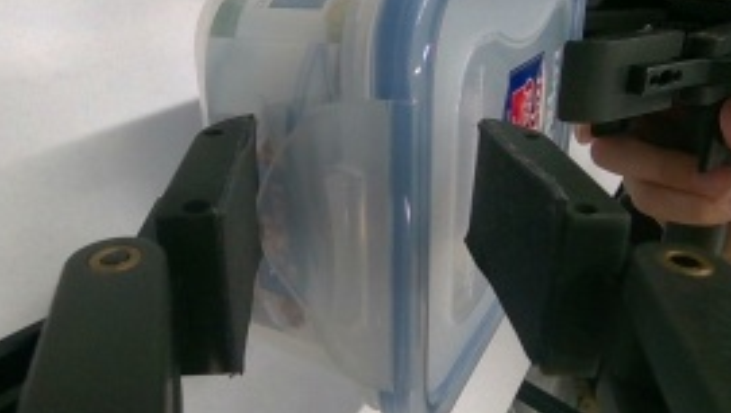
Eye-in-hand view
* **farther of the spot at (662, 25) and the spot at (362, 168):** The spot at (662, 25).
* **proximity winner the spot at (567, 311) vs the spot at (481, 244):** The spot at (567, 311).
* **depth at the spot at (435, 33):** 0.097 metres.
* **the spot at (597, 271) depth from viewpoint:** 0.081 metres.
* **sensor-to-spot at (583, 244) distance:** 0.079 metres.
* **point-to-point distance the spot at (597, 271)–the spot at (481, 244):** 0.028 metres.
